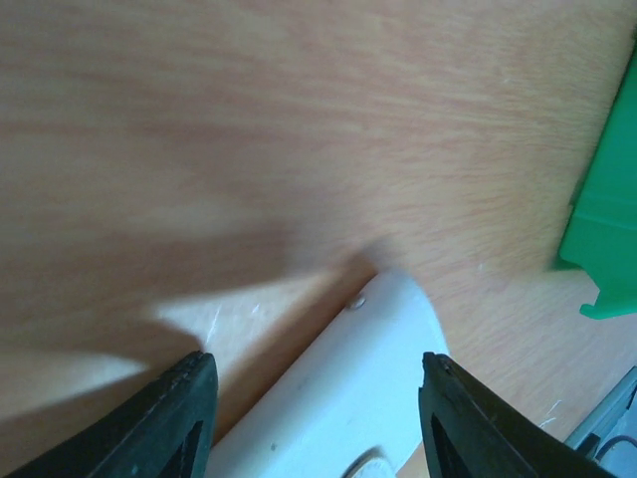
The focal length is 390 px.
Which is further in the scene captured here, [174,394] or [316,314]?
[316,314]

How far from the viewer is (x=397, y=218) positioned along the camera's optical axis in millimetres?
127

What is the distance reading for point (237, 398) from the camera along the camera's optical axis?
10.8 cm

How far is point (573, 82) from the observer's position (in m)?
0.175

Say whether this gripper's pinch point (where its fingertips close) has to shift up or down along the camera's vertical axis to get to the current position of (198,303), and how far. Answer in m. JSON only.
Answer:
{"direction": "up", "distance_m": 0.018}

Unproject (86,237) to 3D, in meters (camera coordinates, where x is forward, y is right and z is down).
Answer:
(0.072, -0.043, 0.000)

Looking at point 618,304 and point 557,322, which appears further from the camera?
point 557,322

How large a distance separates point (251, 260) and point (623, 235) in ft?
0.659

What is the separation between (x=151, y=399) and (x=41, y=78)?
0.057m

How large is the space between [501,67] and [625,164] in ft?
0.388

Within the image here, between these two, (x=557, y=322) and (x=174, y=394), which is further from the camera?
(x=557, y=322)

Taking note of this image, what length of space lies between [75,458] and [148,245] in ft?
0.129

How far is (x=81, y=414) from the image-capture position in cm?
8.2

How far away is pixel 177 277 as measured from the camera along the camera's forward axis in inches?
3.39

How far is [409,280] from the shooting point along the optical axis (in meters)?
0.119

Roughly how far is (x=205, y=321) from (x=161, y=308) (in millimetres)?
12

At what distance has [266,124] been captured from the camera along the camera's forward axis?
8.8 cm

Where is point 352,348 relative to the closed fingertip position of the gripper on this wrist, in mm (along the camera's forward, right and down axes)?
(12, 10, -3)

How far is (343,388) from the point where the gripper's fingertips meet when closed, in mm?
13

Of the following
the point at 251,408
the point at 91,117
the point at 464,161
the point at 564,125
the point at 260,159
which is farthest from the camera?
the point at 564,125

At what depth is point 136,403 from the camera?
0.067 metres

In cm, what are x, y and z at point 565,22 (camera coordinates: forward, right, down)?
(15.5, 10.1, -8.6)

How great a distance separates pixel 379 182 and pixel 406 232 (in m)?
0.024

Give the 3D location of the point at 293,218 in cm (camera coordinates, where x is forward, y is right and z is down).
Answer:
(10.1, -0.6, -0.4)

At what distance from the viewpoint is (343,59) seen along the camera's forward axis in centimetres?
9.6

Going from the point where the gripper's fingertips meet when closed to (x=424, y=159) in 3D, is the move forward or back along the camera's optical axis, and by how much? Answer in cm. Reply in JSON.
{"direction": "forward", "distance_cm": 3.1}

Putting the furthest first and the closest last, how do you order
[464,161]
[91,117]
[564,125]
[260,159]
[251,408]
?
[564,125], [464,161], [251,408], [260,159], [91,117]
